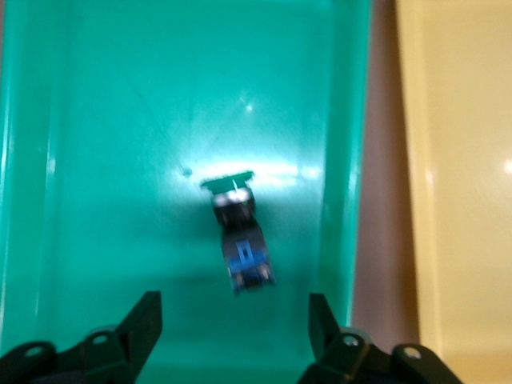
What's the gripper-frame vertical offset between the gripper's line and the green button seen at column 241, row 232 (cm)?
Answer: up 2.8
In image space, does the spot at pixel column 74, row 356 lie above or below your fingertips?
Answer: below
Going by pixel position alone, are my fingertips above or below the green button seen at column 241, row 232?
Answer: below
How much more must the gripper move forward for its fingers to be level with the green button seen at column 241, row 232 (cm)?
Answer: 4.7
